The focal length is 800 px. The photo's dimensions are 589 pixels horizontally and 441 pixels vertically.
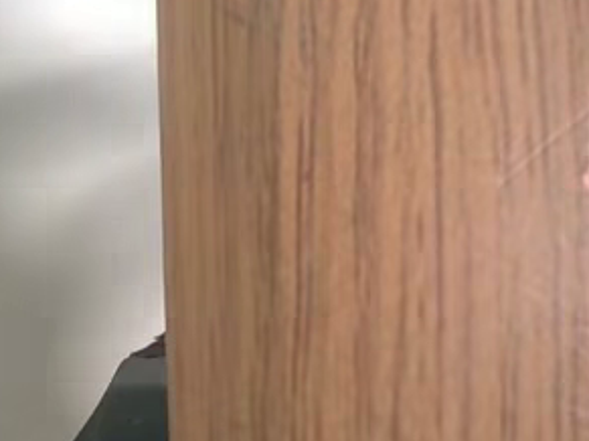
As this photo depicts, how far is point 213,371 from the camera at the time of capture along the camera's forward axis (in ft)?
0.193

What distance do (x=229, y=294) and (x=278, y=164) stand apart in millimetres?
10

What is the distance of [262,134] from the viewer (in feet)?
0.194

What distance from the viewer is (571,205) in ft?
0.199

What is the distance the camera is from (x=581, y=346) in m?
0.059

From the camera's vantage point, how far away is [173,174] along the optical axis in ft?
0.209

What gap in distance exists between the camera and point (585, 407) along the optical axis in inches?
2.32

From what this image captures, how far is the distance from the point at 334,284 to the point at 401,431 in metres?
0.012

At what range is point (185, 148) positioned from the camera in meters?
0.063

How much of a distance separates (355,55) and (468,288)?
0.061 feet

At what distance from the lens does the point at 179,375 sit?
61mm

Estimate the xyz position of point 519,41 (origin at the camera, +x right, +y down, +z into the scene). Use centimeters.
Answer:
(1.6, -1.3, 6.1)

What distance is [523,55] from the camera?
61mm

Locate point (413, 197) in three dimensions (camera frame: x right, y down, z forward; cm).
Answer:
(0.8, -0.2, 5.8)

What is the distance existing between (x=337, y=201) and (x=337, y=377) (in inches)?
0.49

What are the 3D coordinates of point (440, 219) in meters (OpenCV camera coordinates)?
(0.010, 0.000, 0.058)
